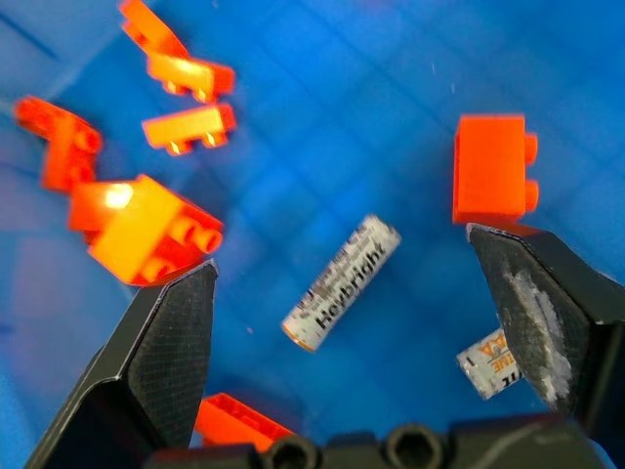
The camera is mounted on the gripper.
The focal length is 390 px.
1. Looking at the battery located at [309, 322], how wide is it in centimeters? Leave out the unit.
1.4
2. What's the overall length of the battery located at [309, 322] in centimeters? Leave out the unit.
4.8
3. what depth is the battery located at [309, 322] at
Answer in centimeters. Leave out the unit.
12.4
